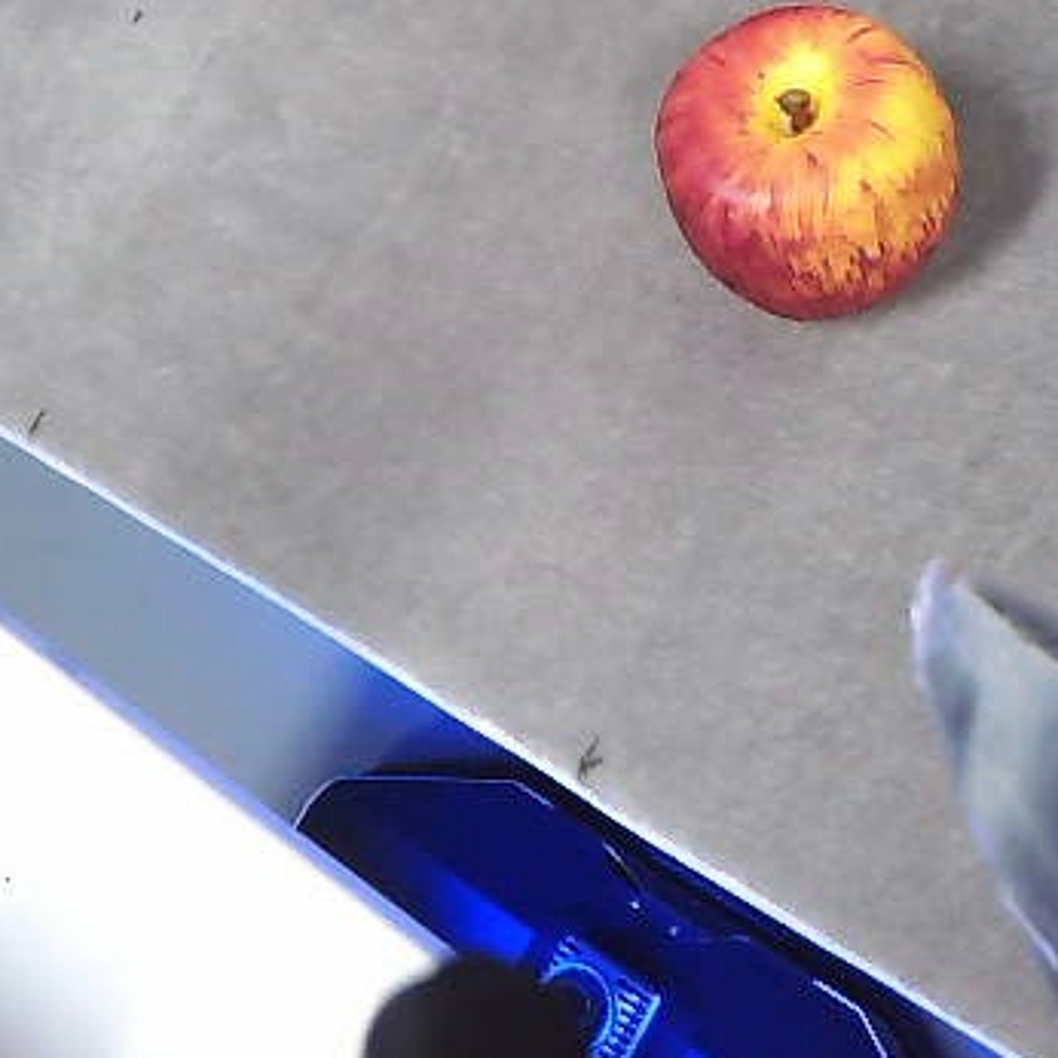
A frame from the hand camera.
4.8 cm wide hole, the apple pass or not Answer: nope
